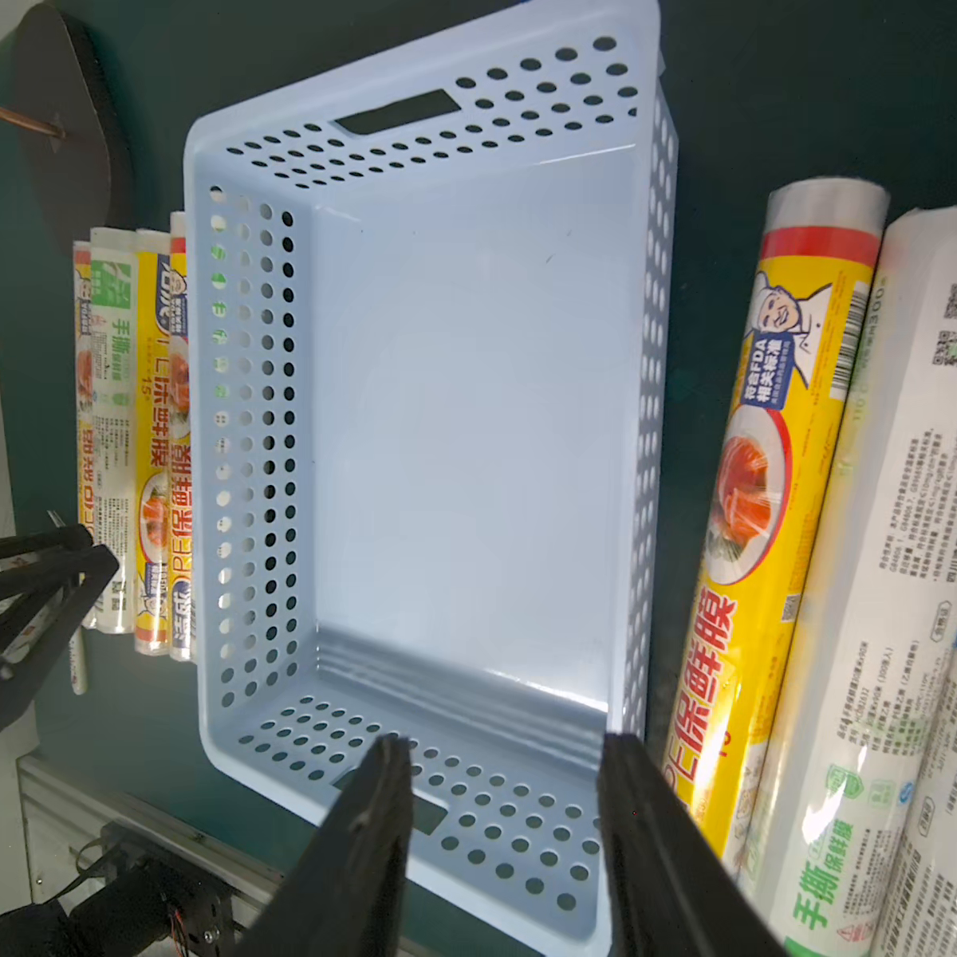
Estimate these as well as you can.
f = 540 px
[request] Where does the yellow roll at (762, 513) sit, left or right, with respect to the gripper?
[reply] right
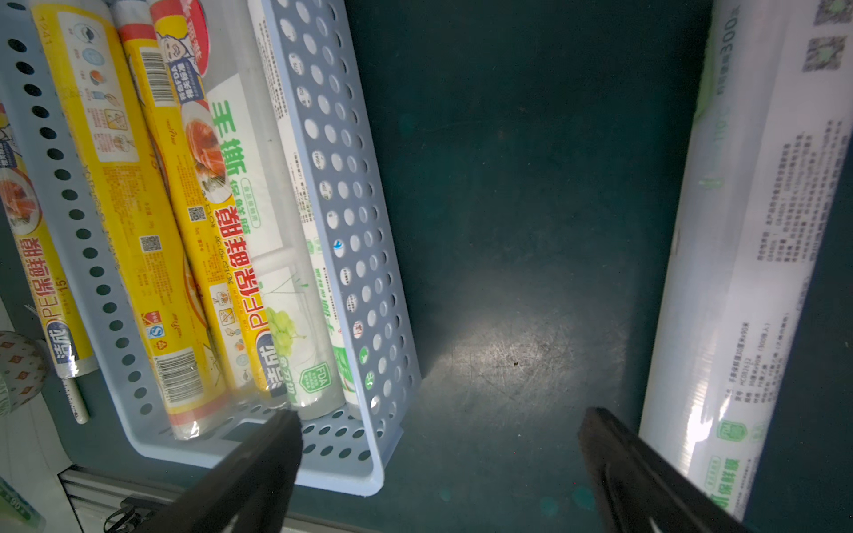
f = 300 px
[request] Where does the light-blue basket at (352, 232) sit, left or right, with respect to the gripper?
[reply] left
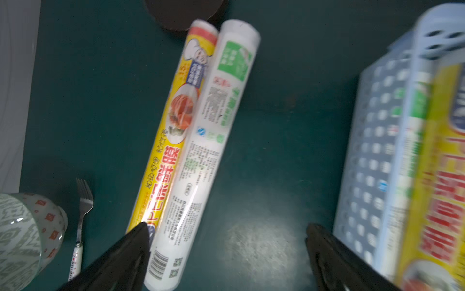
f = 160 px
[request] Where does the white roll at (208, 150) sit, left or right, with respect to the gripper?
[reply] left
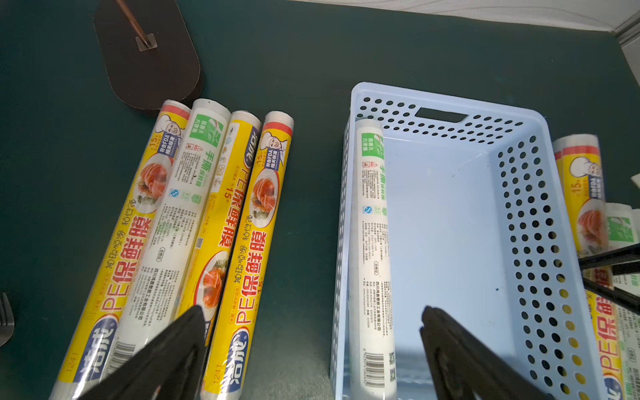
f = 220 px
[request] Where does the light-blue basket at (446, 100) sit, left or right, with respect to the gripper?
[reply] right
